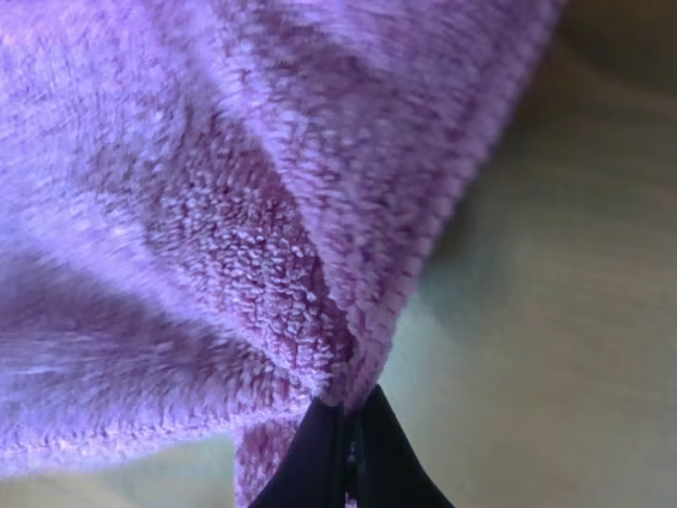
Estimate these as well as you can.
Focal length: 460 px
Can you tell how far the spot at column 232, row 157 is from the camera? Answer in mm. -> It's about 104 millimetres away.
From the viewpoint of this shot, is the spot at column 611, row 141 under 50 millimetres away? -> no
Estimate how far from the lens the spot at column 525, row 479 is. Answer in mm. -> Its depth is about 171 millimetres.
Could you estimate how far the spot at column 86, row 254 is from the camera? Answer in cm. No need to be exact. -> Looks like 13 centimetres.
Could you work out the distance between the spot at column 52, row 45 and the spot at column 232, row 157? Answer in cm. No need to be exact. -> The distance is about 5 centimetres.
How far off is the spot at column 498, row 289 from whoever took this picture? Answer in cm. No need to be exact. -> It's about 13 centimetres away.
